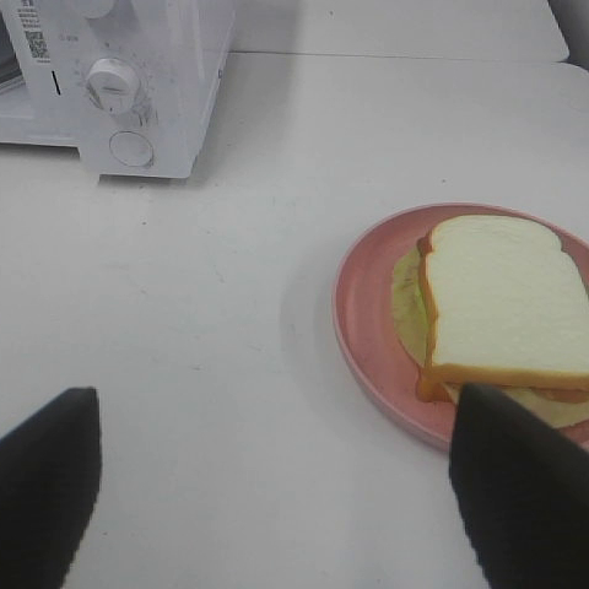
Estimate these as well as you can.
Question: Is the sandwich at (x=514, y=301) located at the right of the gripper, in this picture? Answer yes or no.
Answer: Yes

Question: Please estimate how far the sandwich at (x=514, y=301) lies ahead of the gripper tips along its pointing axis. Answer in metres.
Answer: 0.253 metres

Question: Tell me the gap between the fingertips and the pink plate at (x=362, y=308). Answer in metres.
Answer: 0.329 metres

